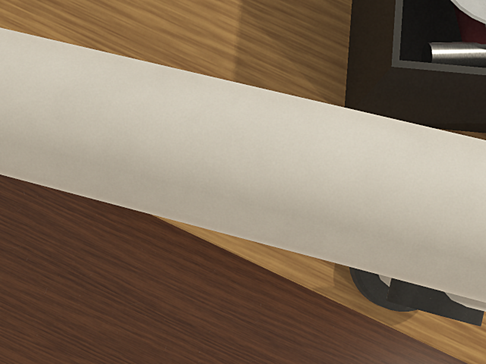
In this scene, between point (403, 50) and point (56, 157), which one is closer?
point (56, 157)

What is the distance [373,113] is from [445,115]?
0.07 m

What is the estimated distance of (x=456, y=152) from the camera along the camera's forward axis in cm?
24.0

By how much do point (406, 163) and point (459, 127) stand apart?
53.5 cm

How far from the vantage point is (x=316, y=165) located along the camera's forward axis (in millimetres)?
239

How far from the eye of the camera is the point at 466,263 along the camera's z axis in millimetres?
235

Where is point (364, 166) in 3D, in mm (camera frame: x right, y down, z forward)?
(44, -6, 237)

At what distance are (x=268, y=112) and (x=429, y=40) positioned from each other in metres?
0.57

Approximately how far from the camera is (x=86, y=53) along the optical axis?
267 millimetres

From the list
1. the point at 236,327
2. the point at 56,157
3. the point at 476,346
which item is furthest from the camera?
the point at 236,327

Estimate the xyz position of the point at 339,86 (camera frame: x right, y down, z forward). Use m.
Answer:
(0.110, -0.110, 0.756)

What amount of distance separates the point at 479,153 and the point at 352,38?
521mm

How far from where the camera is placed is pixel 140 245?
1458mm

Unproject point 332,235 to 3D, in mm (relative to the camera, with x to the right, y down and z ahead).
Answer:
(33, 20, 244)

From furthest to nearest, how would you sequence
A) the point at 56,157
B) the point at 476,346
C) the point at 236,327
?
the point at 236,327, the point at 476,346, the point at 56,157

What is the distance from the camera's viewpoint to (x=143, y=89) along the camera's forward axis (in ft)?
0.83

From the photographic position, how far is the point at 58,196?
146.5cm

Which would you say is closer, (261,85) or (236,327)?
(261,85)

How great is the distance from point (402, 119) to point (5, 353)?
1078 mm

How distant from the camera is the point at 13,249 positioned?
145.0 centimetres

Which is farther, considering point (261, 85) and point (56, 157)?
point (261, 85)

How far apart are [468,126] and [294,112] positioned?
0.53m

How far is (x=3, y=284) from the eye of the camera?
1.44 metres
